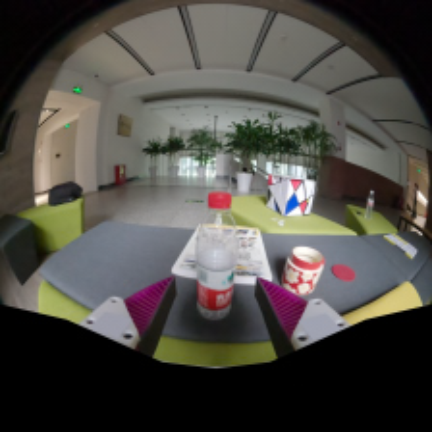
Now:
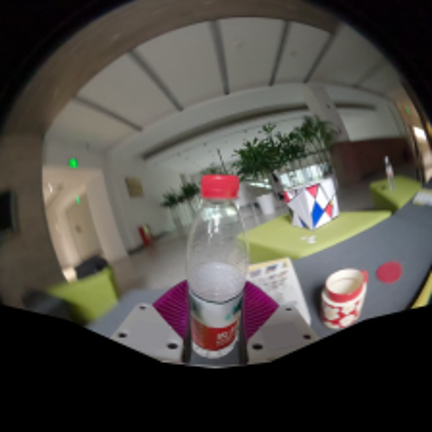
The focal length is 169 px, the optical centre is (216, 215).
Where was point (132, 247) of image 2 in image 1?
[103, 183]
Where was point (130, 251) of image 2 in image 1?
[100, 187]
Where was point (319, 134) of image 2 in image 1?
[318, 141]
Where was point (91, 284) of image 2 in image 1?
[62, 210]
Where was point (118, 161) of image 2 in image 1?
[119, 97]
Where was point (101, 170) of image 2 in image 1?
[100, 102]
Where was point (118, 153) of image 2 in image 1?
[122, 90]
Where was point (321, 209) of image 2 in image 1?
[297, 202]
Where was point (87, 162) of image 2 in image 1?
[90, 92]
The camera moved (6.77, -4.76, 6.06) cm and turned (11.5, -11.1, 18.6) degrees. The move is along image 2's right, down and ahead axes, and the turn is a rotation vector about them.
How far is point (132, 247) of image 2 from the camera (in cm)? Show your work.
In image 1: (103, 183)
Lens distortion: too large to triangulate
Estimated depth: about 422.8 cm
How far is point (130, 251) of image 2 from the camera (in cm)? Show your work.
In image 1: (100, 187)
Lens distortion: too large to triangulate
Estimated depth: about 413.0 cm
